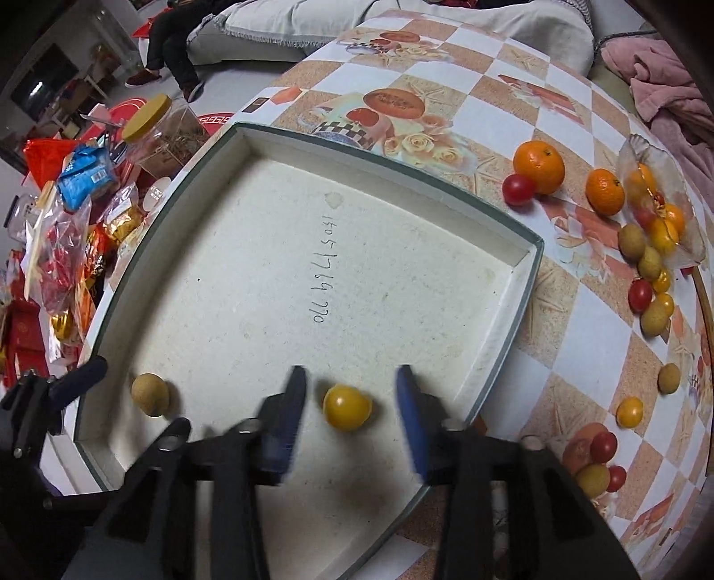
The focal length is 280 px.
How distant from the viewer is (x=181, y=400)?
14.3cm

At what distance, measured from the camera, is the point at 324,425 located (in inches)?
5.18

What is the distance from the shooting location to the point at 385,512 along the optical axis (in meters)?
0.12

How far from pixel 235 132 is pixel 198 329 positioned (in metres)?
0.14

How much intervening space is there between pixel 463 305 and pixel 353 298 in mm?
59

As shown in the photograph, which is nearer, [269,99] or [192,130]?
[269,99]

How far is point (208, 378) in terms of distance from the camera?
144 millimetres

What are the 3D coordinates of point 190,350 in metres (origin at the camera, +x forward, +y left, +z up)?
(0.150, 0.101, -0.029)

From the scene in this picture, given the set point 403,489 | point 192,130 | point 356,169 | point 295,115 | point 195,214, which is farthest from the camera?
point 192,130

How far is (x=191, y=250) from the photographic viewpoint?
0.17m

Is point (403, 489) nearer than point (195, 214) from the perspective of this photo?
Yes

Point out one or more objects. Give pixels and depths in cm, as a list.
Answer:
- tray (527, 267): 11.6 cm
- yellow tomato (347, 408): 11.5 cm

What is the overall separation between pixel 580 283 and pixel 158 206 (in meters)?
0.34

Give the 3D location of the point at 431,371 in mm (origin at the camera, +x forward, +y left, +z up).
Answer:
(132, -41, -34)

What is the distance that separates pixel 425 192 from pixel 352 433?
0.429ft

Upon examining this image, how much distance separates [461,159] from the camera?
0.16 metres

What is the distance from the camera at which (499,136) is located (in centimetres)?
16.3

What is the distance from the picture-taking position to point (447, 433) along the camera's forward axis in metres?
0.07
